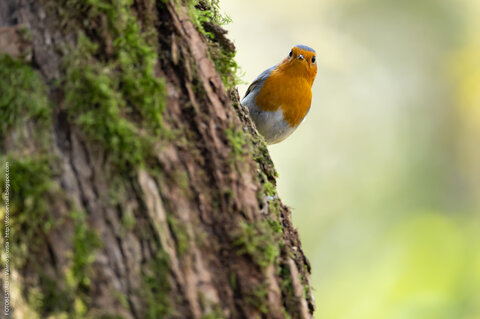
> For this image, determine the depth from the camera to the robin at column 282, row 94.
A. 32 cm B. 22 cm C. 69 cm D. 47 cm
C
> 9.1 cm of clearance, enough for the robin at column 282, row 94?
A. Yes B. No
A
